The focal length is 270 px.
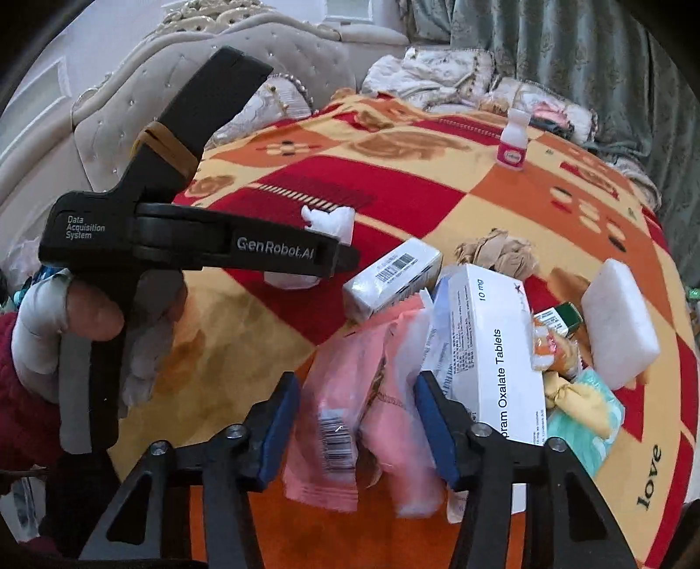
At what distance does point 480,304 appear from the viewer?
11.7 cm

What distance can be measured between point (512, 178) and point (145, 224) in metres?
0.428

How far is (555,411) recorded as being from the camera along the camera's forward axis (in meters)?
0.106

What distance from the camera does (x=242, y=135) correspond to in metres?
0.694

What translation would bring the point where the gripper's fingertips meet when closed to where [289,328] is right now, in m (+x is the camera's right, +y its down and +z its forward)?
(-0.043, -0.025, 0.051)

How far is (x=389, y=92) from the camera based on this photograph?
1.023m

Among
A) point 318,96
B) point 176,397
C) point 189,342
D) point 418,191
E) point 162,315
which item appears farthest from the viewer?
point 318,96

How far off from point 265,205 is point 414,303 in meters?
0.241

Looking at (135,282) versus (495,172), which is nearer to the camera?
(135,282)

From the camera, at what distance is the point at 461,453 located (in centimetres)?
6.6

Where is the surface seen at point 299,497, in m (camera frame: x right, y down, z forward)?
(-0.021, 0.077, 0.090)

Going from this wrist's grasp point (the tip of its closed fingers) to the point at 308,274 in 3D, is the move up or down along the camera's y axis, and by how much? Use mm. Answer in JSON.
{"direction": "up", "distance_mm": 52}

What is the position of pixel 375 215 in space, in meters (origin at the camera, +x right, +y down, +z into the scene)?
(0.023, -0.096, 0.257)

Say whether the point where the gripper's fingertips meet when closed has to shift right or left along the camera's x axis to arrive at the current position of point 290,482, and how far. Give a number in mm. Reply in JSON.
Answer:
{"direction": "left", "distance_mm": 27}

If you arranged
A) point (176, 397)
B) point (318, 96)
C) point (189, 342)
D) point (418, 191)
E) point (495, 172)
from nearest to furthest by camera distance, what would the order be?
point (176, 397) < point (189, 342) < point (418, 191) < point (495, 172) < point (318, 96)

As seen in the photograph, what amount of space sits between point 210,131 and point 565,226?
0.358 meters

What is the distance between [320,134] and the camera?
23.81 inches

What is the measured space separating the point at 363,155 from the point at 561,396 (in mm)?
394

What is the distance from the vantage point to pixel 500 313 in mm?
116

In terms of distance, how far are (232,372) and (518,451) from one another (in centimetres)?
16.2

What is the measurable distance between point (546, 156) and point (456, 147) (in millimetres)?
267

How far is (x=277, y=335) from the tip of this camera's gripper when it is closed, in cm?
7.3

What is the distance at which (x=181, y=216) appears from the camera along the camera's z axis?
2.73 inches

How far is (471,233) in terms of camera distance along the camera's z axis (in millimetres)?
234

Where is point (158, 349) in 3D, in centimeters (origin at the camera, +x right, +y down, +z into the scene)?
(-9.3, 1.8, 10.4)

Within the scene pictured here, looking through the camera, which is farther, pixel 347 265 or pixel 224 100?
pixel 347 265

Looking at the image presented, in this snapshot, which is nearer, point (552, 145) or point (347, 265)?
point (347, 265)
